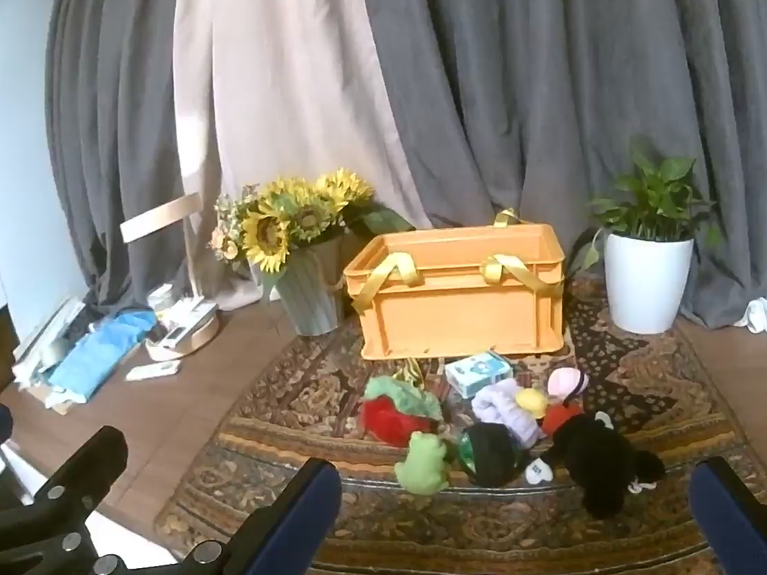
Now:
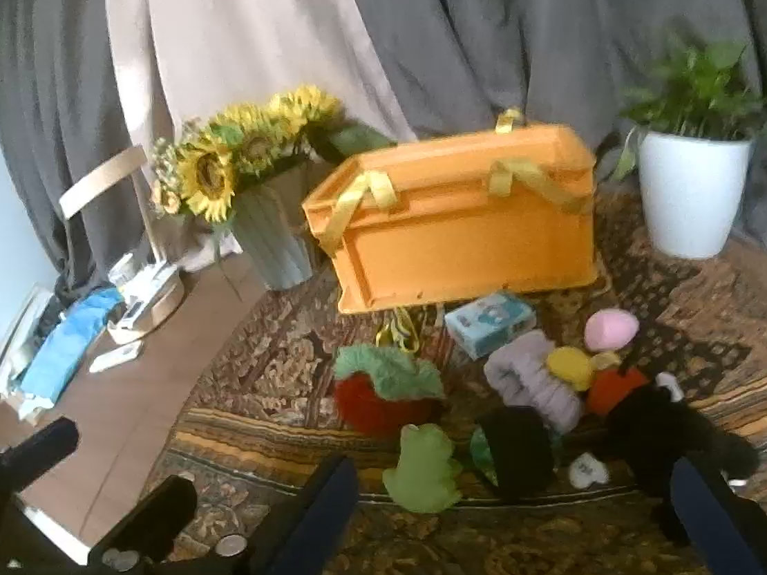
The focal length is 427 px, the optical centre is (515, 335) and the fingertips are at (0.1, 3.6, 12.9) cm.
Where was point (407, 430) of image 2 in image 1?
[415, 435]
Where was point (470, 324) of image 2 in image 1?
[464, 373]
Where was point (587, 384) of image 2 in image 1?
[542, 413]
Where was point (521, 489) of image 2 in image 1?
[491, 481]
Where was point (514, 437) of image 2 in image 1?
[489, 443]
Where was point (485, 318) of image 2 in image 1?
[475, 369]
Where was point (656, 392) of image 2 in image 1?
[592, 423]
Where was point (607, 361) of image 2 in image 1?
[558, 400]
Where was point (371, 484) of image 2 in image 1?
[383, 475]
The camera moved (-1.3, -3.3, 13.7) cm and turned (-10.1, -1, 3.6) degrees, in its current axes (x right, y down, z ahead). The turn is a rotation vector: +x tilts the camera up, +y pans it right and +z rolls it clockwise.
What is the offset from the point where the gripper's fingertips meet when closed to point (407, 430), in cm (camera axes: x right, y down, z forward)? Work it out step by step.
Match in image 1: (415, 435)
Lens distortion: small
Corrected for the turn = (415, 435) rotated by (10.1, 1, -3.6) degrees = (429, 363)
Shift in y = 363 - 430 = -67 px
Pixels from centre = 363 - 335 = 28 px
Depth = (focal length · move down - pixels from centre · move ahead) / shift = (427 · (-3.3) - 28 · 13.7) / (-67) = (-1409.1 - 383.6) / (-67) = -1792.7 / (-67) = 26.8 cm
Right of the camera ≈ -7.0 cm
Down from the camera ≈ 6.2 cm
Offset = (right, down, depth) - fingertips = (-7.0, 6.2, 26.8) - (0.1, 3.6, 12.9) = (-7.1, 2.6, 13.9) cm
Between the fingers? no
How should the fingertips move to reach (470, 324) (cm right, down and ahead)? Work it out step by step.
Match in image 1: (464, 373)
Lens distortion: small
Corrected for the turn = (464, 373) rotated by (10.1, 1, -3.6) degrees = (472, 300)
Shift in y = 300 - 324 = -24 px
Pixels from centre = 300 - 335 = -35 px
Depth = (focal length · move down - pixels from centre · move ahead) / shift = (427 · (-3.3) - (-35) · 13.7) / (-24) = (-1409.1 - (-479.5)) / (-24) = -929.6 / (-24) = 38.7 cm
Right of the camera = (x - centre x) · depth / focal length = (470 - 515) · 38.7 / 427 = -4.1 cm
Down from the camera = (y - centre y) · depth / focal length = (324 - 335) · 38.7 / 427 = -1.0 cm
Offset = (right, down, depth) - fingertips = (-4.1, -1.0, 38.7) - (0.1, 3.6, 12.9) = (-4.2, -4.6, 25.8) cm
Between the fingers? no
